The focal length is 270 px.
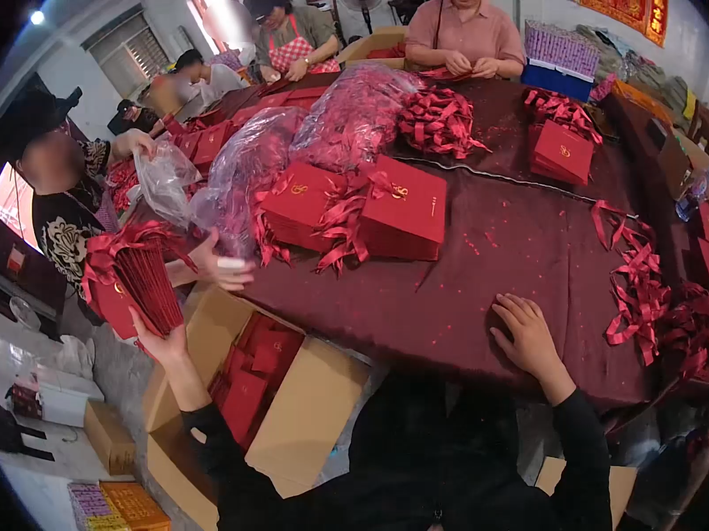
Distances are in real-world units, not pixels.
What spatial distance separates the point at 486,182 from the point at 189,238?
792mm

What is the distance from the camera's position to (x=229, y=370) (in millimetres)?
796

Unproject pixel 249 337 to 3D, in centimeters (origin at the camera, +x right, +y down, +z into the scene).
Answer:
(-36.3, 24.7, 86.6)

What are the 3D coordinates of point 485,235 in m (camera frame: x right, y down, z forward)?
(0.250, -0.058, 0.476)

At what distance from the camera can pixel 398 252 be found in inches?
18.70

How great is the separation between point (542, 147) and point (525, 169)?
0.239 feet

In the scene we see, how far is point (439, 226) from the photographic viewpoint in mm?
454

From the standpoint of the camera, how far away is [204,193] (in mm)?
540

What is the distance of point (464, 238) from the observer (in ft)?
1.584

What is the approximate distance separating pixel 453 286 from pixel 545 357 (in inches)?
8.06

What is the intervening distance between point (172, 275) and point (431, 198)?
594 millimetres

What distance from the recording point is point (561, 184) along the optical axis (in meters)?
0.451

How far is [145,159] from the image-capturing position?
0.555m

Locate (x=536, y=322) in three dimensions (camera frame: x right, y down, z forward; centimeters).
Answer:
(28.0, 8.9, 34.7)

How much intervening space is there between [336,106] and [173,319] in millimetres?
557

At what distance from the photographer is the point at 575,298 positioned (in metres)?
0.372

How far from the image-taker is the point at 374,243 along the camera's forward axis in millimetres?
477

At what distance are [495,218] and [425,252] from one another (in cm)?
17.5
